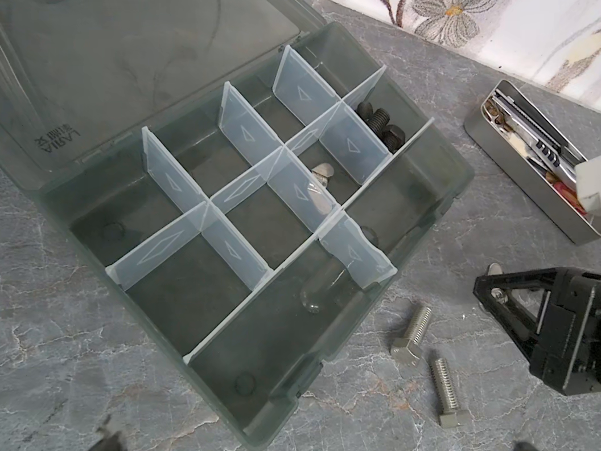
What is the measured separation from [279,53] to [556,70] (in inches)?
18.32

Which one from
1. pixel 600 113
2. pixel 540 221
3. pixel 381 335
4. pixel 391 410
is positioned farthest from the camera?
pixel 600 113

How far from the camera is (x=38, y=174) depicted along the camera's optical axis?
0.847ft

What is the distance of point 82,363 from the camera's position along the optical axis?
0.249 meters

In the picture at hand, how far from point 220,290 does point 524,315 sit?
23.2 cm

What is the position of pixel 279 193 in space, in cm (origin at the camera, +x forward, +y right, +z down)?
(33.1, -1.7, -2.5)

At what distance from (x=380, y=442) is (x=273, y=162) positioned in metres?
0.219

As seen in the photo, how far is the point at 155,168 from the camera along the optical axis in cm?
28.9

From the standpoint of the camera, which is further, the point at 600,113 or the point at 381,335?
the point at 600,113

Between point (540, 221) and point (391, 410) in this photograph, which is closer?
point (391, 410)

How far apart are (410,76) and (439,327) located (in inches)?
10.97

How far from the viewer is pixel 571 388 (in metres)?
0.215

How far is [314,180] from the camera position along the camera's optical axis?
0.286m

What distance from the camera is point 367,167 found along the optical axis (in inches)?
13.57

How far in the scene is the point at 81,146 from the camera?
0.919 ft

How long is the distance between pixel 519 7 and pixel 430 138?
26.9cm

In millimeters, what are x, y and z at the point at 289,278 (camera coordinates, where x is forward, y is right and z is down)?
(313, -8, 41)

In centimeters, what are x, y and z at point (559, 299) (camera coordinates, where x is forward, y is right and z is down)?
(22.3, 15.7, 4.2)

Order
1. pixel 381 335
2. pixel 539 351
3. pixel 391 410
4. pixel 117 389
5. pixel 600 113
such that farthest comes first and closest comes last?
1. pixel 600 113
2. pixel 381 335
3. pixel 391 410
4. pixel 117 389
5. pixel 539 351

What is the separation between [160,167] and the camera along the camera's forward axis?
0.278m

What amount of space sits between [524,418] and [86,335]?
1.203 ft

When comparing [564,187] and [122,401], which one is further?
[564,187]

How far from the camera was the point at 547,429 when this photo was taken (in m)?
0.337
